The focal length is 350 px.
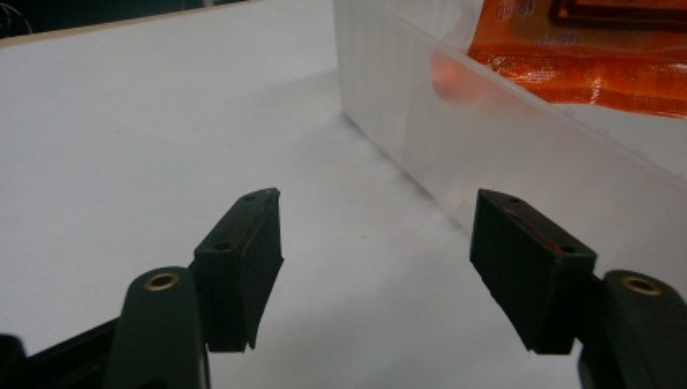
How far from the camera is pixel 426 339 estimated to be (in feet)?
0.522

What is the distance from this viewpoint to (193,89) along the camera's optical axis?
28.9 cm

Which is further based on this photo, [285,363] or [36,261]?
[36,261]

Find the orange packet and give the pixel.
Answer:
(585,49)

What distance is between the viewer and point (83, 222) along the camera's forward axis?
19.8 centimetres

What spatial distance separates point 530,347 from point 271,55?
31.8 centimetres

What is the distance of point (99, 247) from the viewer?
187 millimetres

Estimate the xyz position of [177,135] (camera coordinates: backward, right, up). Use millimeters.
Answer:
(-250, -119, 42)

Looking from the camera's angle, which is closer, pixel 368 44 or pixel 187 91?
pixel 368 44

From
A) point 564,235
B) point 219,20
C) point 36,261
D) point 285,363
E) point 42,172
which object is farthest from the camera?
point 219,20

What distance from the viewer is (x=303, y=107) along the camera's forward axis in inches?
10.82

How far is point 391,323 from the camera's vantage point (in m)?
0.164

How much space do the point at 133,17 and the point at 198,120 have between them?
4.848 feet

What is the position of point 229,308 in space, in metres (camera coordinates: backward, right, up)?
(-0.071, -0.023, -0.023)

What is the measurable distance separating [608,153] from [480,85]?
0.053 metres

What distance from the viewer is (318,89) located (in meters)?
0.293

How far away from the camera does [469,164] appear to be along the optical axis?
0.556 ft

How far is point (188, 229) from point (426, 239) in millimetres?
133
